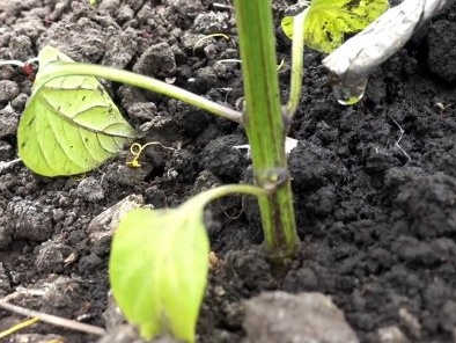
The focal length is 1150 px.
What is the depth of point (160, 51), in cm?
26.8
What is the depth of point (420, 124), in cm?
23.4
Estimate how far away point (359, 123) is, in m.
0.238
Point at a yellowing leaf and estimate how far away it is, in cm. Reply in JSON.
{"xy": [68, 123], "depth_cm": 23.5}
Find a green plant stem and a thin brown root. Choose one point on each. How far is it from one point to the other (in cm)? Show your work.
Green plant stem: at (138, 82), depth ≈ 20.3 cm
Thin brown root: at (51, 319), depth ≈ 21.7 cm
Offset in the image plane ≈ 4.8 cm
Depth offset = 21.7 − 20.3 = 1.4 cm
Straight-line distance = √(offset in the image plane² + depth offset²) = √(4.8² + 1.4²) = 5.0 cm
